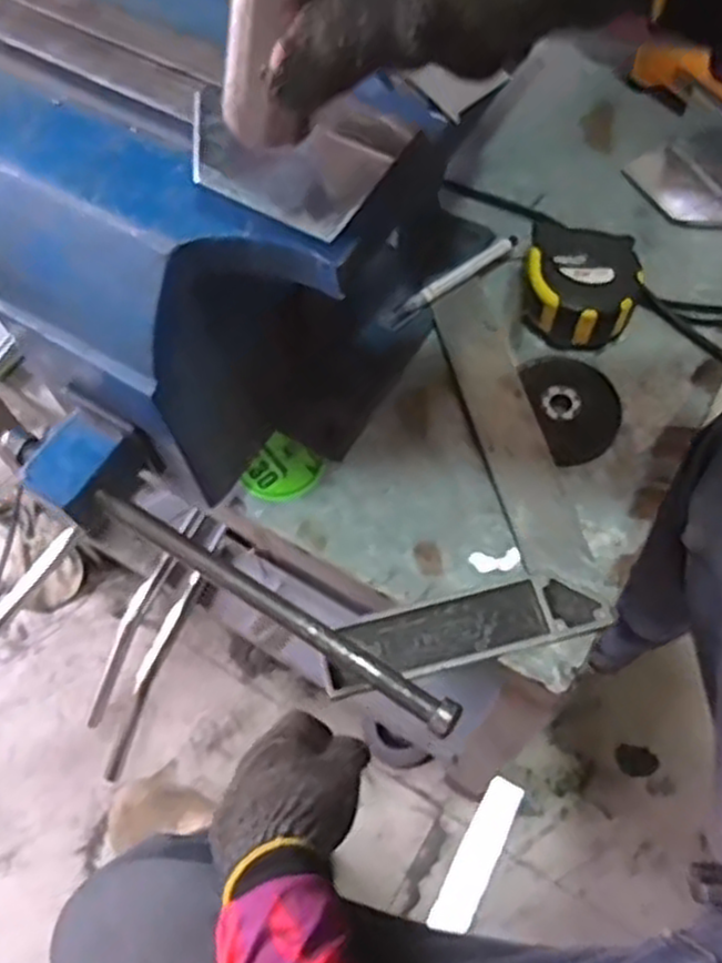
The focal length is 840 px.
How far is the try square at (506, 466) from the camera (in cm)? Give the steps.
Endpoints: (435, 301), (559, 642)
True span ≈ 25.3 cm
Span in pixels = sqrt((559 - 435)^2 + (642 - 301)^2) = 363 px
Depth = focal length * true span / span in pixels = 840 * 25.3 / 363 = 58.5 cm
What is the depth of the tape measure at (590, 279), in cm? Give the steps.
Endpoints: (582, 228), (582, 351)
True span ≈ 9.1 cm
Span in pixels = 351 - 228 = 123 px
Depth = focal length * true span / span in pixels = 840 * 9.1 / 123 = 62.1 cm
